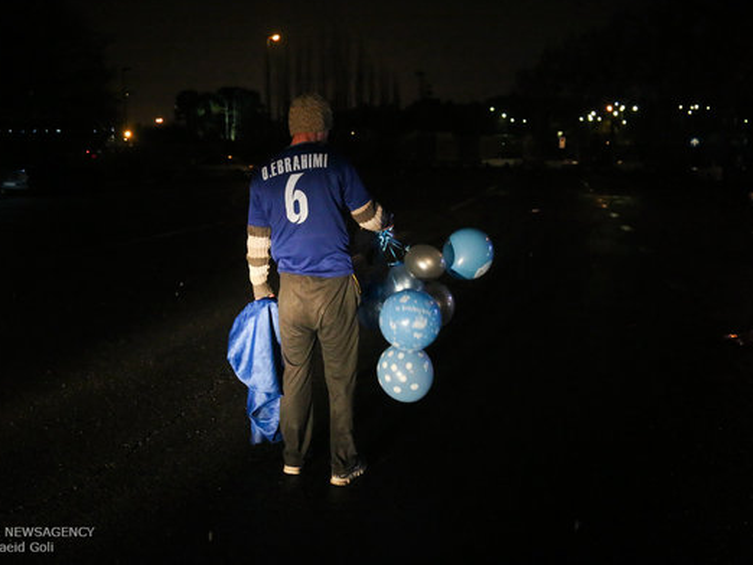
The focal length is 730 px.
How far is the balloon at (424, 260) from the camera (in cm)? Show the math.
Edges: (403, 262), (445, 262)
Physical size ~ 26.5 cm
Apparent size = 445 - 403 = 42 px
Distance from the camera = focal length * physical size / apparent size = 730 * 26.5 / 42 = 460.6 cm
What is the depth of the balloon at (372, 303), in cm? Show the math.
Edges: (377, 283), (365, 327)
Physical size ~ 29.5 cm
Apparent size = sqrt((377 - 365)**2 + (327 - 283)**2) = 46 px
Distance from the camera = focal length * physical size / apparent size = 730 * 29.5 / 46 = 468.2 cm
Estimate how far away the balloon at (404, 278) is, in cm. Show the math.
Edges: (383, 283), (422, 283)
Physical size ~ 25.8 cm
Apparent size = 422 - 383 = 39 px
Distance from the camera = focal length * physical size / apparent size = 730 * 25.8 / 39 = 482.9 cm
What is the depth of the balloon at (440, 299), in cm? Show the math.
Edges: (428, 282), (450, 321)
Physical size ~ 30.3 cm
Apparent size = sqrt((450 - 428)**2 + (321 - 282)**2) = 45 px
Distance from the camera = focal length * physical size / apparent size = 730 * 30.3 / 45 = 491.5 cm
